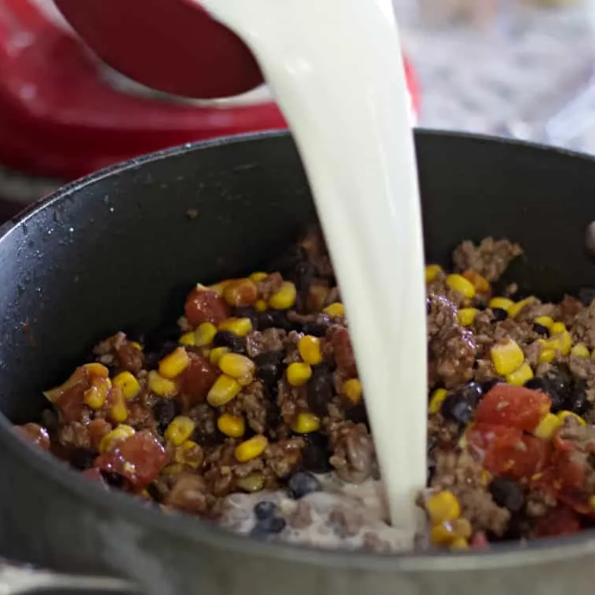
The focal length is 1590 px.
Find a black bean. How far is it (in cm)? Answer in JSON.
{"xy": [319, 389], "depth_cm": 41.1}
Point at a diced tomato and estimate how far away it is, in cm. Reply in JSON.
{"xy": [509, 450], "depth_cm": 38.1}
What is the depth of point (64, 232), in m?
0.40
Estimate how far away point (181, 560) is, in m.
0.30
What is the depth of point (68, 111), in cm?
51.2
